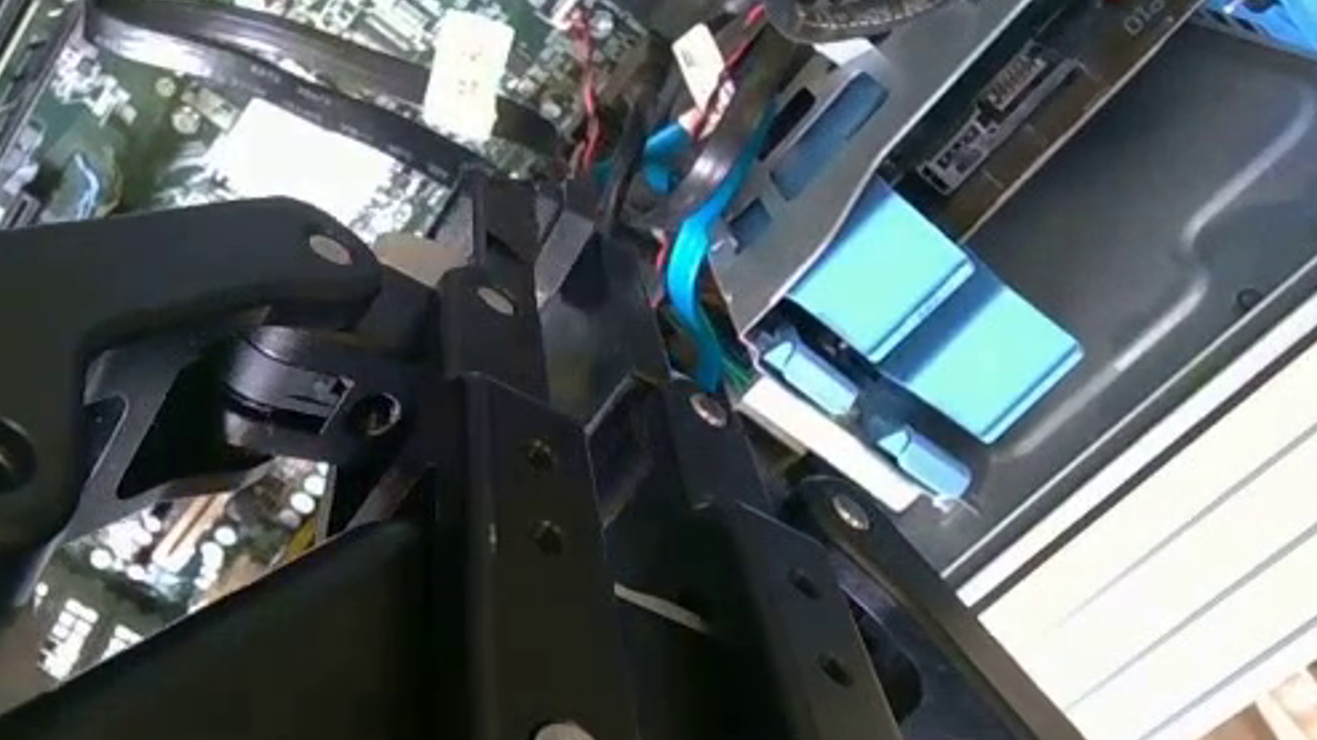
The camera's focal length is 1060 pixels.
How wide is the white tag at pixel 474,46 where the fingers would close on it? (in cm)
It's about 1.2 cm across.

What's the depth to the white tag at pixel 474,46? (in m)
The camera is 0.190 m from the white tag at pixel 474,46.

